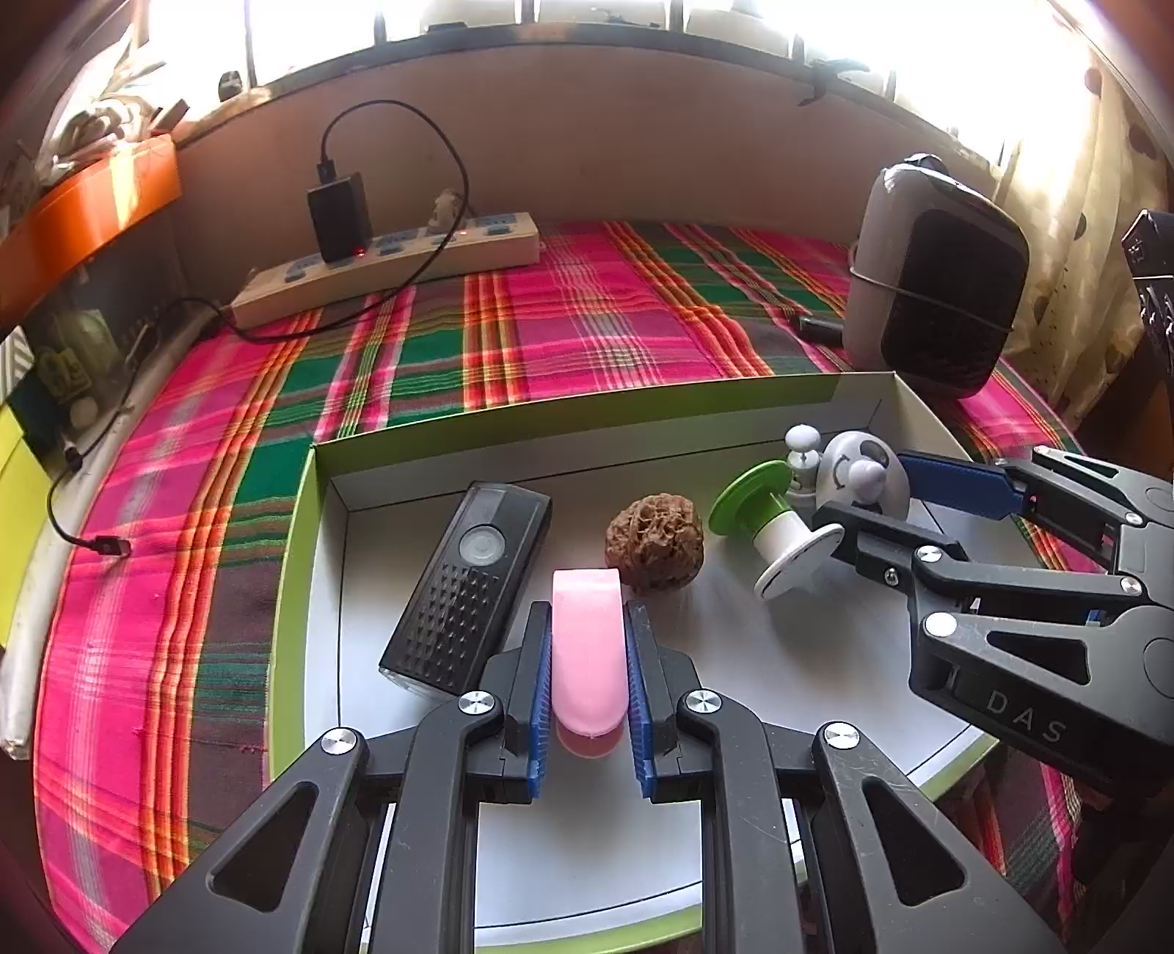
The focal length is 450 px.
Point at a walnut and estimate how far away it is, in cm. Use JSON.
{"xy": [654, 544], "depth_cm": 11.8}
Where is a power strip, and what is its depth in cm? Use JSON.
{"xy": [491, 243], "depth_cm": 28.1}
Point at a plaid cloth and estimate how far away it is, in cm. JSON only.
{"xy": [711, 289], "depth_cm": 28.4}
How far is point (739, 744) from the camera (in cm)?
6.5
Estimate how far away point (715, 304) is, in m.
0.263
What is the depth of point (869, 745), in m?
0.059
